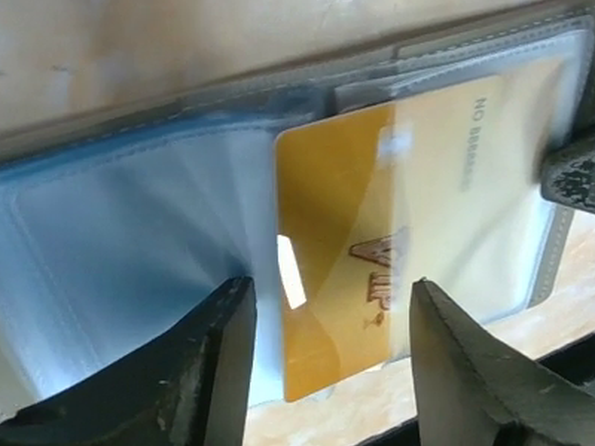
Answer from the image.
Input: The spot at 183,351 is how far from the camera? I need it in mm.
Output: 98 millimeters
Input: At what distance from the camera does the spot at 115,259 appear? I need it in mm.
Output: 135 millimeters
Input: How far would I have to move to get from the spot at 106,271 to the spot at 0,182 in a straight line? I need it in mm.
Output: 29 millimeters
Input: Which one's further back, the spot at 313,140 or the spot at 357,433?
Output: the spot at 357,433
Input: What's the camera's distance to the spot at 106,271? I need it in mm.
Output: 137 millimeters
Input: 300 millimeters: is the spot at 204,213 farther than that from the camera?
Output: no
